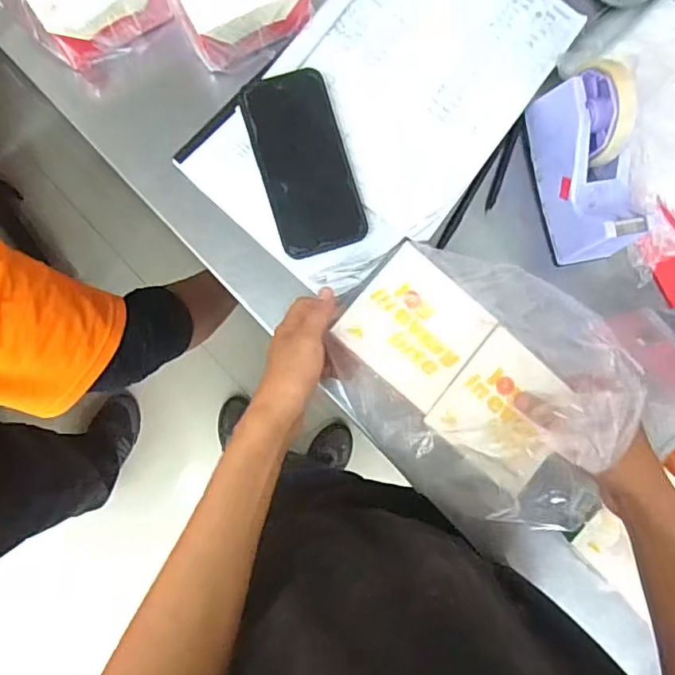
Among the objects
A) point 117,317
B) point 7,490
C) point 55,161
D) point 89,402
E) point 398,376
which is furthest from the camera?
point 55,161

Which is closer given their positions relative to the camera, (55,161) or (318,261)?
(318,261)

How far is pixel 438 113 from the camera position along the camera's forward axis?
0.524m

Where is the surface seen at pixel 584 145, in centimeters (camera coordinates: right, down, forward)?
(21.8, -16.9, 48.1)

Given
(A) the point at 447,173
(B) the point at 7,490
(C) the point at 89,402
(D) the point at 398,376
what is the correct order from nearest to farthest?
(D) the point at 398,376, (A) the point at 447,173, (B) the point at 7,490, (C) the point at 89,402

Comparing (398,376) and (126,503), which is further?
(126,503)

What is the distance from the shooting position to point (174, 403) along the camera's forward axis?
129.0 cm

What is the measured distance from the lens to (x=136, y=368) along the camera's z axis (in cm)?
65.6

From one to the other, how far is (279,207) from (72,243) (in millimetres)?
1119

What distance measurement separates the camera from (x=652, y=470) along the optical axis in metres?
0.388

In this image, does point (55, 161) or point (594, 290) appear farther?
point (55, 161)

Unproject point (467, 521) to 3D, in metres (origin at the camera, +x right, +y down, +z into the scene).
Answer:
(0.118, 0.167, 0.496)

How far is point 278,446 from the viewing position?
1.293 feet

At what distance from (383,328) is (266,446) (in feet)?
0.486

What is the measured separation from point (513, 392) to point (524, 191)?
0.703 ft

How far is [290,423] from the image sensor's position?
1.317 ft

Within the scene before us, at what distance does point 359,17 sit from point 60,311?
41.9 centimetres

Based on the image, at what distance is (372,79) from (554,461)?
39.0cm

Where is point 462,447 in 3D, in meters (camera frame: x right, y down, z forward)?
(0.105, 0.093, 0.462)

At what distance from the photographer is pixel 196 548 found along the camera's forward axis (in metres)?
0.354

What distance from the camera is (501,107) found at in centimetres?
52.8

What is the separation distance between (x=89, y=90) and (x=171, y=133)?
0.097 metres

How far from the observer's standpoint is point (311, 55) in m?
0.519
